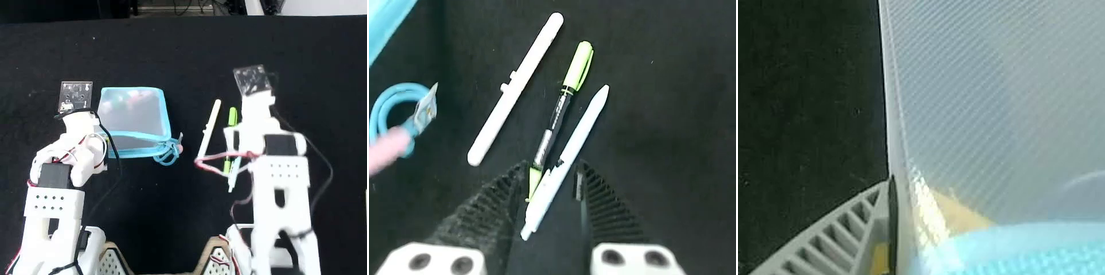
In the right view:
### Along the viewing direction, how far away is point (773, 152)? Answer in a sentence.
The estimated depth of point (773, 152) from the camera is 232 mm.

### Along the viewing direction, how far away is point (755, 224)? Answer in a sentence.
The estimated depth of point (755, 224) from the camera is 228 mm.

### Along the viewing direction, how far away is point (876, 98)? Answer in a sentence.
The estimated depth of point (876, 98) from the camera is 234 mm.

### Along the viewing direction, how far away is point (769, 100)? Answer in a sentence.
The estimated depth of point (769, 100) from the camera is 235 mm.

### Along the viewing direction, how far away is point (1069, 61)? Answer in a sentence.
The estimated depth of point (1069, 61) from the camera is 203 mm.

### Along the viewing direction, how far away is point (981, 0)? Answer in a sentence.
The estimated depth of point (981, 0) from the camera is 216 mm.

